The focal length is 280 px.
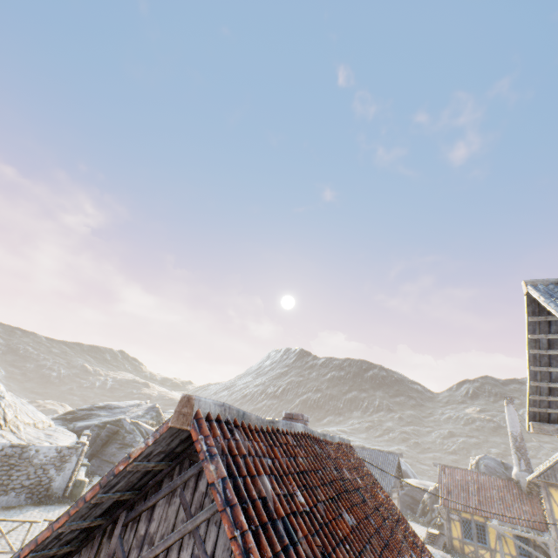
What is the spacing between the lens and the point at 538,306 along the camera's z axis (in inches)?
265

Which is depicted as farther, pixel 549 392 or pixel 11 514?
pixel 11 514

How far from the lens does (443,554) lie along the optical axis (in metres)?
21.1

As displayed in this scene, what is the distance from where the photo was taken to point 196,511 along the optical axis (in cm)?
304

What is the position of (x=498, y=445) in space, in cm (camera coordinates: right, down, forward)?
(5796, 4413, 7375)

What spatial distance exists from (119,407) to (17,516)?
22760mm

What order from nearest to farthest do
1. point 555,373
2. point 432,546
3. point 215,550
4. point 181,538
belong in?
point 215,550
point 181,538
point 555,373
point 432,546

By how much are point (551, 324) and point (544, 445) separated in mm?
103112

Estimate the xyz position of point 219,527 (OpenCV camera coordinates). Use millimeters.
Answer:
(-615, 2565, 2875)

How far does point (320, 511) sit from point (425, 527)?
120 feet

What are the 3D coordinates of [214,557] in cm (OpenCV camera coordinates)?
(-63, 276, 276)

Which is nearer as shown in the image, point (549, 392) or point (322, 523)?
point (322, 523)

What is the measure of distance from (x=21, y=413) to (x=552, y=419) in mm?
37531

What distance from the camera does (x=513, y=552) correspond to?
19.9 metres

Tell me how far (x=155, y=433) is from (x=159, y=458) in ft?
1.54

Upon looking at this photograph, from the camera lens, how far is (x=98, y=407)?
1404 inches

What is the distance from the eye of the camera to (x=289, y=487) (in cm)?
340

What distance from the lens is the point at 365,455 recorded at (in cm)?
2847

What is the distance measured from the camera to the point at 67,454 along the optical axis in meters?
18.1

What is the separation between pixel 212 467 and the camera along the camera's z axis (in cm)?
254

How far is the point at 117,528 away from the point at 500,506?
99.3 ft

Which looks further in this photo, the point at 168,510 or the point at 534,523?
the point at 534,523

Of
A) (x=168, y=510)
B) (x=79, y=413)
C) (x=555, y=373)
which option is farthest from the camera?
(x=79, y=413)
